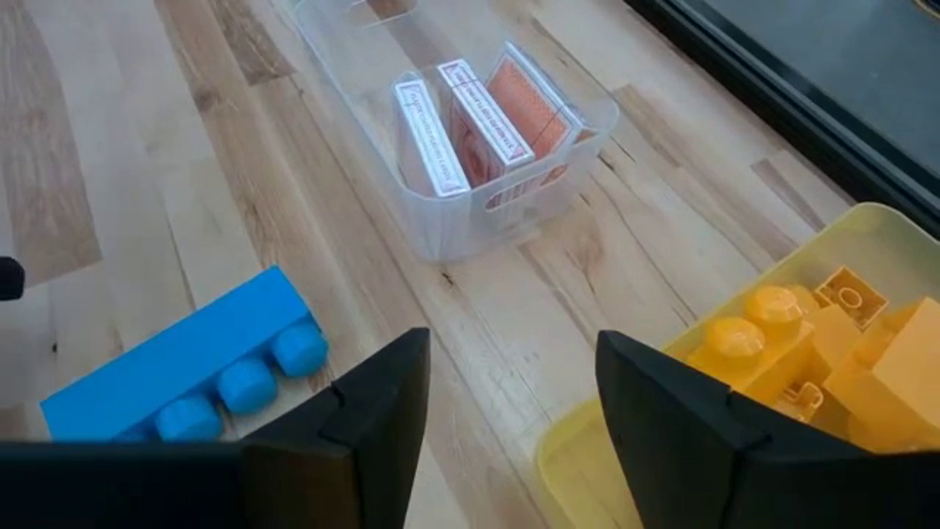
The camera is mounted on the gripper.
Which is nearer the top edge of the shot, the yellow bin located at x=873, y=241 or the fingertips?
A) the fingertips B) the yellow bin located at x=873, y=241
B) the yellow bin located at x=873, y=241
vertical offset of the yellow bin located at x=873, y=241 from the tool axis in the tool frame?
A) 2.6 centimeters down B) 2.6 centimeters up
A) 2.6 centimeters down
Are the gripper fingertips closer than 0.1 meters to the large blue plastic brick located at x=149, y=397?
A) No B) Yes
A) No
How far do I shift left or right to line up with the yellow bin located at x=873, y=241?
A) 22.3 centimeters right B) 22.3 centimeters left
A) 22.3 centimeters right
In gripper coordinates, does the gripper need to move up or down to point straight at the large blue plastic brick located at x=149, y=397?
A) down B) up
A) down
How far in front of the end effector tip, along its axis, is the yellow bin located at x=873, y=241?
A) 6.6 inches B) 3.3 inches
A) 6.6 inches
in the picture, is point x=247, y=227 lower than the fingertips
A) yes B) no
B) no
